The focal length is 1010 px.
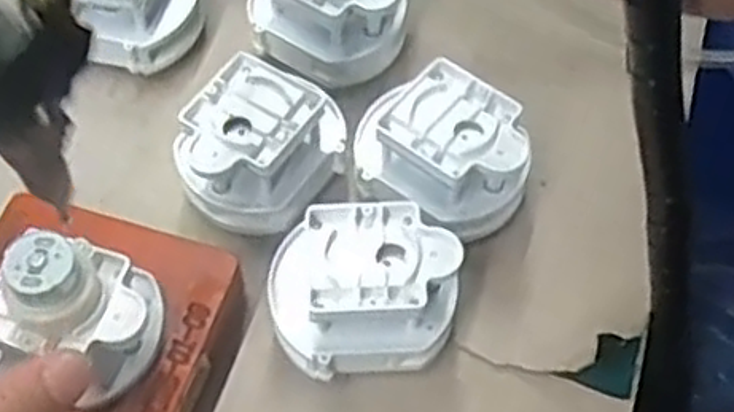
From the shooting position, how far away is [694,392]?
52.9cm

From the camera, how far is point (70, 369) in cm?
31.4

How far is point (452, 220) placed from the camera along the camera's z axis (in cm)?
40.2

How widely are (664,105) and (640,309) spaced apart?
0.123m

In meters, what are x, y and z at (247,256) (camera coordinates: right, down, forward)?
(-0.050, 0.021, 0.421)

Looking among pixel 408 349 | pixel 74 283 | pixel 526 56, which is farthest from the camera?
pixel 526 56

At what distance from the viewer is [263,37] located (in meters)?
0.453

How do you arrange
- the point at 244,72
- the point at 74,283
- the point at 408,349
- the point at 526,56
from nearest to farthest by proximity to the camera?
the point at 74,283, the point at 408,349, the point at 244,72, the point at 526,56

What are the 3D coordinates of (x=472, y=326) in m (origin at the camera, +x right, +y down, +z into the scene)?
(0.042, 0.048, 0.403)

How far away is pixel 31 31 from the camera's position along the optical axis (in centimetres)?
23.8

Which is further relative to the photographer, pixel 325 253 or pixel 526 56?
pixel 526 56

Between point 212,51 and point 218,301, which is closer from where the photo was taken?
point 218,301

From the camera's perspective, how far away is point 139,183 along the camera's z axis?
44.1 centimetres

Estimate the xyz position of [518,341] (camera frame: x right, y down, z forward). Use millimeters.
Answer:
(59, 53, 397)

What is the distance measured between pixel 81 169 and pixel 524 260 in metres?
0.197

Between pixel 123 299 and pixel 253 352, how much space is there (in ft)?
0.219

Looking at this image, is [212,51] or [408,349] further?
[212,51]

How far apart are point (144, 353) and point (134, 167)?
0.366 feet

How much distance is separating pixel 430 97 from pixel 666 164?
11.4cm

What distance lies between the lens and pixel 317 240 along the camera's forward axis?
0.372 metres

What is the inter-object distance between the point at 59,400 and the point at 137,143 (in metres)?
0.168

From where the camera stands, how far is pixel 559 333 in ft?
1.295

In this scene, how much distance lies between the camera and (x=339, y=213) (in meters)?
0.376
